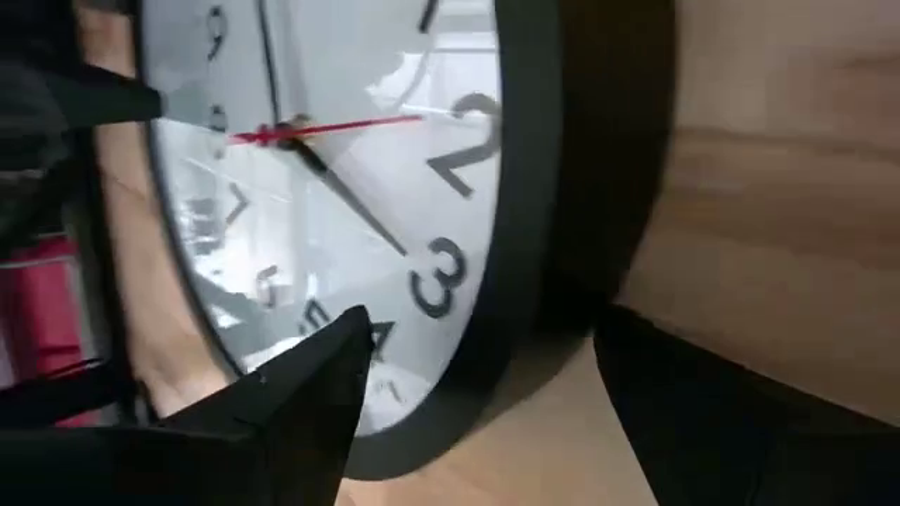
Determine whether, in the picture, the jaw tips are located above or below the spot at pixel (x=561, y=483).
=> above
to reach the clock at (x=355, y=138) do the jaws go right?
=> no
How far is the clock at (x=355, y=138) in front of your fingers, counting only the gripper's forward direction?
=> roughly 32 millimeters
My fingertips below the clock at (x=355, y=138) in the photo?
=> yes
